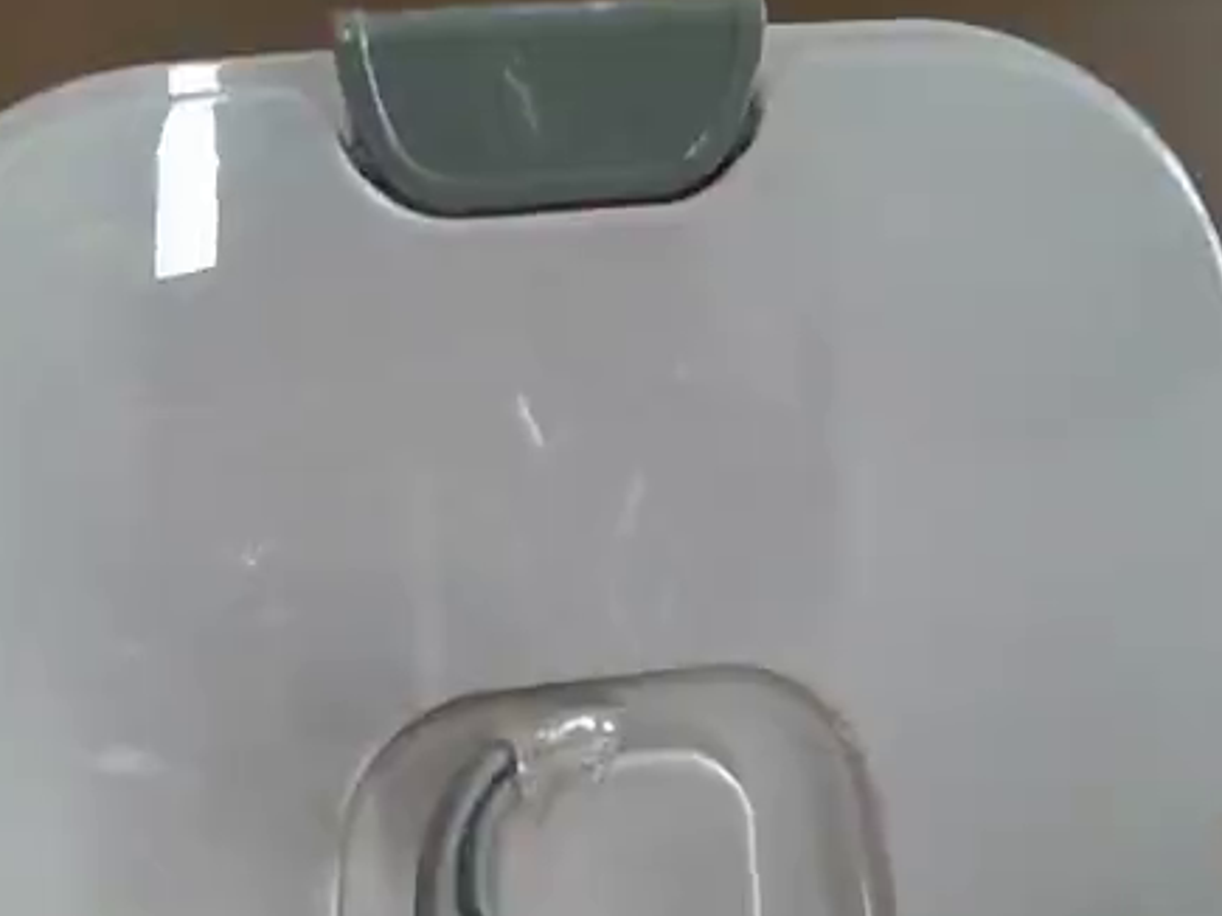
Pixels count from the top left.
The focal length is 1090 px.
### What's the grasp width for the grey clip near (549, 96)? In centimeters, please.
3.0 centimeters, roughly.

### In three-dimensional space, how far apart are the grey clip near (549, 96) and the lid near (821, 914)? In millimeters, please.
My estimate is 143 millimeters.

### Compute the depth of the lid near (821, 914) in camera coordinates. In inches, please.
Close to 7.5 inches.

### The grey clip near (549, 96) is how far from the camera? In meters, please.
0.164 meters, roughly.

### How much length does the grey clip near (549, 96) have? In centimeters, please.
About 6.3 centimeters.

